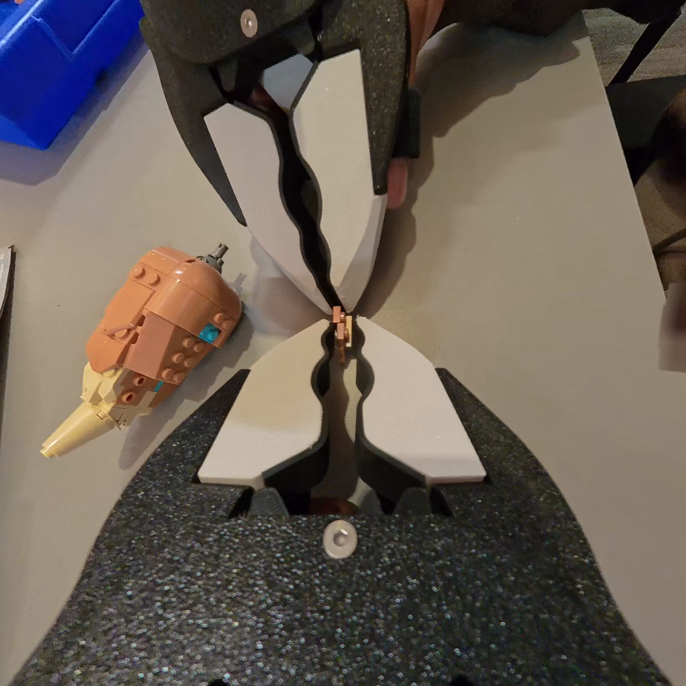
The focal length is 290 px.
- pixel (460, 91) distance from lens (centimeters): 19.9
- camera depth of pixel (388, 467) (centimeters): 6.7
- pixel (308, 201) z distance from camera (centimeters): 15.5
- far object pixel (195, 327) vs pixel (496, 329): pixel (496, 329)
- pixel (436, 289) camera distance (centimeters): 15.9
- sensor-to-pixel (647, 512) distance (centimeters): 12.2
